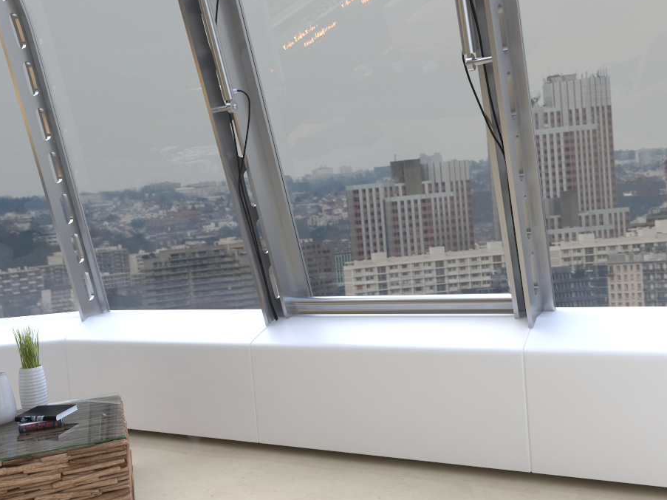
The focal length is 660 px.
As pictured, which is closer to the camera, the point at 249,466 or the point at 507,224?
the point at 507,224

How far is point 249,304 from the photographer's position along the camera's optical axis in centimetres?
435

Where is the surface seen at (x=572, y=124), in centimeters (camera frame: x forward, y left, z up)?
(307, -112, 59)

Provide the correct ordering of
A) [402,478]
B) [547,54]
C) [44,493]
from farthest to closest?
[402,478], [547,54], [44,493]

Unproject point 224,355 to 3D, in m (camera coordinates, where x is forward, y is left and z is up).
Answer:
(3.84, 0.64, -0.62)

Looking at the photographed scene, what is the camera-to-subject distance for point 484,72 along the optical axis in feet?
9.62

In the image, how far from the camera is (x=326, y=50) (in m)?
3.46

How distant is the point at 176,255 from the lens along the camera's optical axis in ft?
14.7

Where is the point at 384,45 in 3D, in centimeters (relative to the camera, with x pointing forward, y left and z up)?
(332, -26, 104)

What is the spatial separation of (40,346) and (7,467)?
1.80m

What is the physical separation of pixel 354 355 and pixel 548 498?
1.14m

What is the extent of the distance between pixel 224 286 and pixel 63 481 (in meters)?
1.79

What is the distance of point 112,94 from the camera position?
419cm

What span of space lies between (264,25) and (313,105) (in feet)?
1.65

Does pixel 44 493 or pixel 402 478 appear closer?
pixel 44 493

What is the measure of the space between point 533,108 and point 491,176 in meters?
0.39

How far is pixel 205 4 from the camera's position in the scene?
3.33 metres

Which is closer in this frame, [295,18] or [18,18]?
[295,18]

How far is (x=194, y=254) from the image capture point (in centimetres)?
440

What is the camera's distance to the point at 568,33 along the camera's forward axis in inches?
116

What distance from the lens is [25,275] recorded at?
4.87 metres

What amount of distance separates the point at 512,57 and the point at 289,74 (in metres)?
1.22

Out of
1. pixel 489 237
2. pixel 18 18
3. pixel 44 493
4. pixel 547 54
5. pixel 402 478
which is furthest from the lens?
pixel 18 18
